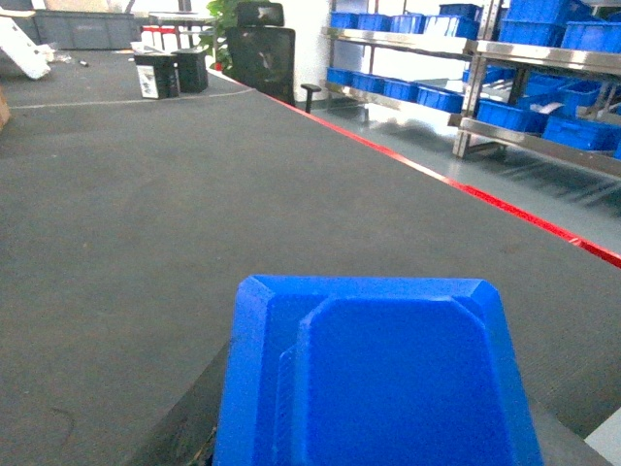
Operator: How far back from the lens is pixel 34,316 (centimetres)? Answer in a sentence.
Robot: The distance from the camera to pixel 34,316 is 39.8 centimetres.
Operator: what is distance between pixel 410,274 and pixel 16,160
Measure in centimetres. Answer in a sentence.
Robot: The 3D distance between pixel 410,274 and pixel 16,160 comes to 80.1 centimetres.
Operator: Distance of pixel 317,324 from the lens (centimetres)? Answer in a sentence.
Robot: Seen from the camera, pixel 317,324 lies at a depth of 6.0 centimetres.
Operator: Order pixel 16,160 and pixel 410,274 by distance to the camera: which is closest? Answer in a sentence.
Robot: Weighing pixel 16,160 against pixel 410,274 for camera distance, the nearer is pixel 410,274.
Operator: Between pixel 157,195 and pixel 393,288, which is at greater depth? Answer in a sentence.
Robot: Out of pixel 157,195 and pixel 393,288, the one further from the camera is pixel 157,195.
Operator: If I'm looking through this camera, how far away is pixel 74,153 (centimetres)? Answer in a sentence.
Robot: From where the picture was taken, pixel 74,153 is about 82.7 centimetres away.
Operator: Pixel 74,153 to pixel 34,316, how far (centimetres)? Answer in a sentence.
Robot: Pixel 34,316 lies at a distance from pixel 74,153 of about 55.4 centimetres.
Operator: How far from pixel 157,195 is pixel 317,324 (centimetres)? Tell me briefly.
Robot: Straight-line distance, pixel 317,324 to pixel 157,195: 66.9 centimetres.
